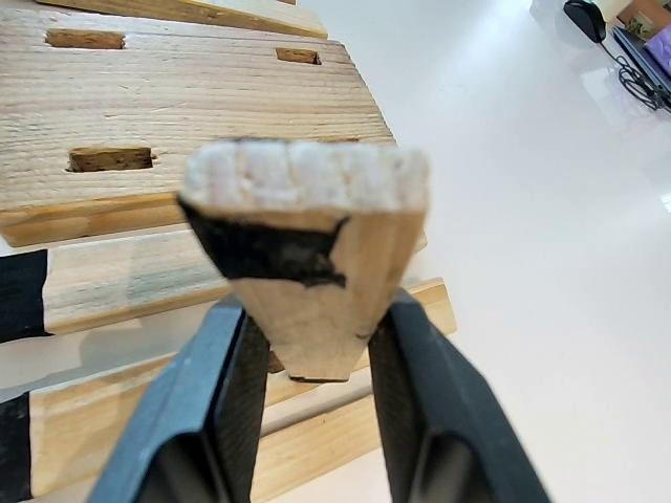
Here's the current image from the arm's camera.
the spot at pixel [338, 437] depth: 5.6 inches
the spot at pixel [31, 88] depth estimate: 5.7 inches
Euclidean the spot at pixel [118, 147]–the spot at pixel [338, 437]: 6.6 inches
direct distance the spot at pixel [31, 88]–the spot at pixel [420, 361]: 8.0 inches
depth at the spot at pixel [300, 81]: 8.5 inches
distance from camera to the spot at pixel [420, 361]: 2.5 inches
distance from the spot at pixel [152, 297] to the spot at pixel [277, 477]: 3.6 inches
closer to camera (the spot at pixel [277, 477] vs the spot at pixel [118, 147]): the spot at pixel [277, 477]
